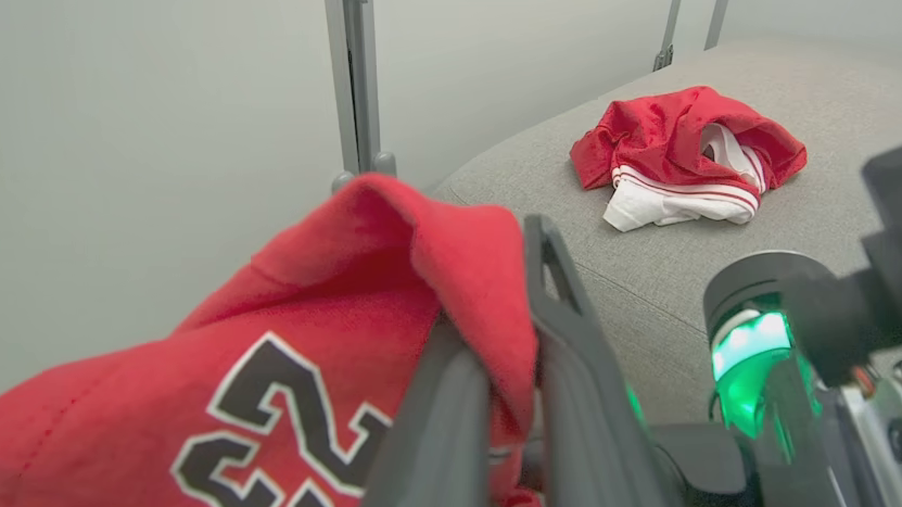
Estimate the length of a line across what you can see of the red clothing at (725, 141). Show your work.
Physical size: about 21.6 cm
Edge pixels: (585, 134), (804, 146)
Apparent size = sqrt((804 - 585)^2 + (146 - 134)^2) = 219 px
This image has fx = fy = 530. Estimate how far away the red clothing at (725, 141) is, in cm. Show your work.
Distance = focal length * physical size / apparent size = 530 * 21.6 / 219 = 52.3 cm
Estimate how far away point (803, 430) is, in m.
0.110
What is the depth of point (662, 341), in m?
0.421
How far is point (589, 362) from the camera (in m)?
0.068
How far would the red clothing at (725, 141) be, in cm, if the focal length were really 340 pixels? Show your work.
Distance = focal length * physical size / apparent size = 340 * 21.6 / 219 = 33.5 cm
